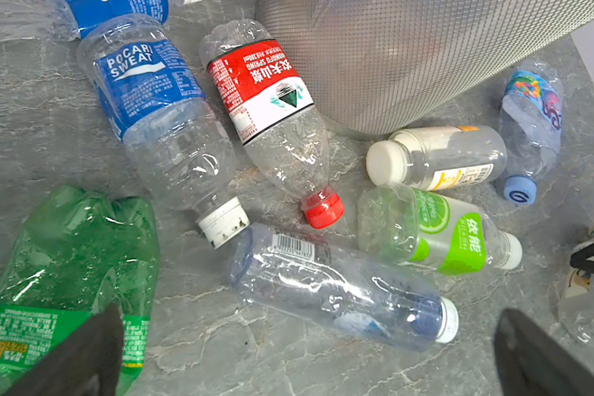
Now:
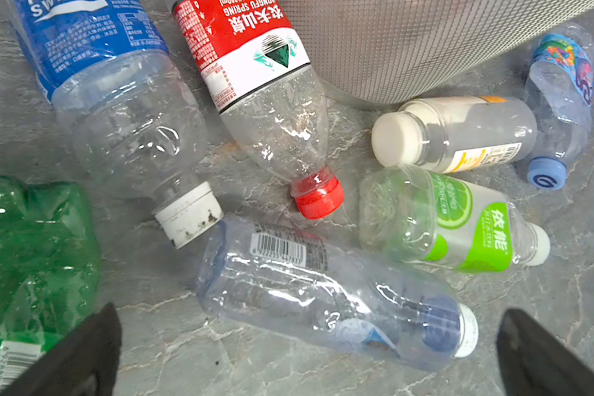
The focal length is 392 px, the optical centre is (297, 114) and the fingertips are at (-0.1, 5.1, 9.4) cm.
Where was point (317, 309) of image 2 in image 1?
[323, 293]
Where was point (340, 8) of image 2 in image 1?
[336, 60]
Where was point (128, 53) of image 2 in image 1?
[180, 101]
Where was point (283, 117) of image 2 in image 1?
[294, 146]
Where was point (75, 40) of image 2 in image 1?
[143, 93]
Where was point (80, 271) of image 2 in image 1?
[146, 264]
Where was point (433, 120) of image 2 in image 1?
[416, 147]
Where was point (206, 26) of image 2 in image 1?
[234, 78]
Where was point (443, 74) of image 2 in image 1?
[421, 108]
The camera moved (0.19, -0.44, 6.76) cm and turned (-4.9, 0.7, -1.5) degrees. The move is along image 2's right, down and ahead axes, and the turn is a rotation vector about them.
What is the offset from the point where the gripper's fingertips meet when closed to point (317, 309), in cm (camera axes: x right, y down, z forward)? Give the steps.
Same point in image 1: (323, 293)
Lens distortion: small
With the camera's turn undone = (323, 293) rotated by (4.9, -0.7, 1.5) degrees = (313, 254)
Parallax in y = 254 - 309 = -55 px
Pixels from centre = 254 - 114 = 140 px
Depth = (focal length * move down - pixels from centre * move ahead) / parallax = (392 * (-0.44) - 140 * 6.76) / (-55) = (-172.48 - 946.4) / (-55) = -1118.88 / (-55) = 20.3 cm
Right of the camera: about 1.0 cm
Down from the camera: about 9.5 cm
Offset = (right, down, depth) - fingertips = (1.0, 9.5, 20.3) - (-0.1, 5.1, 9.4) = (1.1, 4.4, 10.9) cm
If I closed now, would that point be between the fingertips? no
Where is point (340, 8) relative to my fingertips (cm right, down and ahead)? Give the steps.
Same point in image 1: (336, 60)
Lens distortion: small, but non-square pixels can throw off triangulation
Depth by eye: about 25.2 cm
Right of the camera: about 2.7 cm
Down from the camera: about -6.3 cm
Offset = (right, down, depth) - fingertips = (2.7, -6.3, 25.2) - (-0.1, 5.1, 9.4) = (2.8, -11.4, 15.8) cm
If I closed now, would that point be between the fingertips? no
